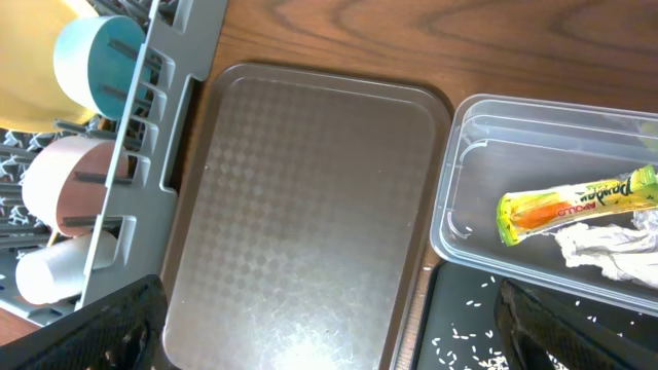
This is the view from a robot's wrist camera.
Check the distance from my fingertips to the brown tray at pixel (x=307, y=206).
30.0 cm
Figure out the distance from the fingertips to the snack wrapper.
30.4 cm
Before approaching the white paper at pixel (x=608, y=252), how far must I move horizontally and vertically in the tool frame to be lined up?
24.3 cm to the right / 10.2 cm down
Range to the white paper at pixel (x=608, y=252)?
28.6 cm
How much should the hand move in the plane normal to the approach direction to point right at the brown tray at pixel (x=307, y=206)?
2.3 cm to the left / 11.6 cm down
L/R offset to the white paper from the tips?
24.3 cm to the right
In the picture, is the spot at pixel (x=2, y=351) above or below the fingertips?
below
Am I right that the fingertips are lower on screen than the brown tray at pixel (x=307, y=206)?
yes
